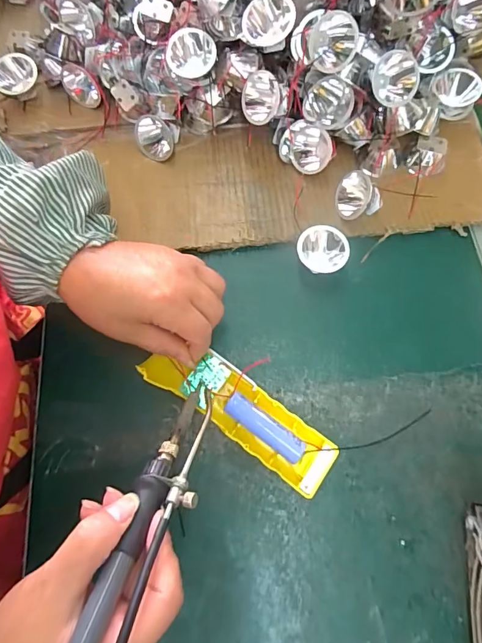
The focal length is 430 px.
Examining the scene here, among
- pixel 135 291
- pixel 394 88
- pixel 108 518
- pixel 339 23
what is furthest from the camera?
pixel 394 88

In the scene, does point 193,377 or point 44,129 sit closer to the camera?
point 193,377

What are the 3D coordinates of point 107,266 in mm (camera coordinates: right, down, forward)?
(-88, -38, 283)

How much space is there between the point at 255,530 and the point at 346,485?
0.075 metres

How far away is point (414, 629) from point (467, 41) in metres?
0.493

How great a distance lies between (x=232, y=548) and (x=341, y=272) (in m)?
0.235

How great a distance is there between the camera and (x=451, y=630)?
0.315 meters

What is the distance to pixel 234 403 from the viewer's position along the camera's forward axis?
329mm

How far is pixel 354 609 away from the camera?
320 mm

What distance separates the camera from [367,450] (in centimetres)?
34.6

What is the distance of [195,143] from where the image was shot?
0.419 metres

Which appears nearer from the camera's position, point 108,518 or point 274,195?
point 108,518

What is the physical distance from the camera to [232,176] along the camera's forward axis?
408 millimetres

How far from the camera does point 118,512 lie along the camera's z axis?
0.802 feet

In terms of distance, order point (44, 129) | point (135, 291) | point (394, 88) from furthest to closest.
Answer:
point (44, 129) → point (394, 88) → point (135, 291)

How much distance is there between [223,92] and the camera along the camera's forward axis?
1.234 feet

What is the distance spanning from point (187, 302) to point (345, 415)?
6.38 inches

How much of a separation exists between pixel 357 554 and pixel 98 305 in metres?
0.255

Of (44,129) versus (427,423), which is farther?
(44,129)

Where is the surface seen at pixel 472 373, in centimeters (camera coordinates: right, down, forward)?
(19.2, 4.0, 35.7)

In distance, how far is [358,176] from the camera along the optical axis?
0.370 metres

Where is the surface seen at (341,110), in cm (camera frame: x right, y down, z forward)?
(9.6, -20.3, 38.4)

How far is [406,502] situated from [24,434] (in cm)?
29.9
